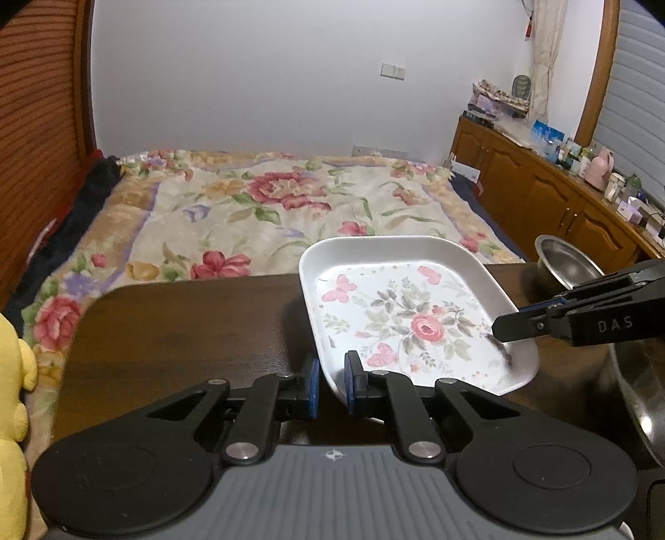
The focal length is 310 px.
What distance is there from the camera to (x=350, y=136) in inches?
72.79

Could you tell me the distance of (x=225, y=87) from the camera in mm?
1432

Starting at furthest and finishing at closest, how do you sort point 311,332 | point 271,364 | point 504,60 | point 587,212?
1. point 504,60
2. point 587,212
3. point 311,332
4. point 271,364

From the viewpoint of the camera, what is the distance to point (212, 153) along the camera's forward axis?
1.092 metres

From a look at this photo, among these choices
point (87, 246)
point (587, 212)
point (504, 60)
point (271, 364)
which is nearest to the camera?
point (271, 364)

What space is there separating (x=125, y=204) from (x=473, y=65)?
87.34 inches

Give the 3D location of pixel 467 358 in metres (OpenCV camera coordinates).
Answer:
(0.090, 0.048, 0.199)

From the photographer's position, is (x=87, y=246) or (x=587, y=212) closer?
(x=87, y=246)

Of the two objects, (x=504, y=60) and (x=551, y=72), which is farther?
(x=504, y=60)

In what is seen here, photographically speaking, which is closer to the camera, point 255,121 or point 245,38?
point 245,38

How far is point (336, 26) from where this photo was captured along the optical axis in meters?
1.316

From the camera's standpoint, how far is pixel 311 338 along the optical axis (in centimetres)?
21.1

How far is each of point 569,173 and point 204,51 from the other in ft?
6.941

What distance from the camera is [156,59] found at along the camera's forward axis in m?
1.166

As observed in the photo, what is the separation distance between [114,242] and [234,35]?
4.766 ft

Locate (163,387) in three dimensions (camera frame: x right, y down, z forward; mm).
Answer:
(-108, 60, 163)

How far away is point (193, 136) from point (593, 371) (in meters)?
2.045

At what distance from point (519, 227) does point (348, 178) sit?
3.459 feet

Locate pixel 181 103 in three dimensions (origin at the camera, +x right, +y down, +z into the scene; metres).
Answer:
(-0.925, -1.104, 1.413)

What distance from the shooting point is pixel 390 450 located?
63 mm

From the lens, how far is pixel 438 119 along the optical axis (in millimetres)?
1854

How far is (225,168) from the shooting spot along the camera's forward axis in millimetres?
1021

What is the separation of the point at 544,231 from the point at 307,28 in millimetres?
1720
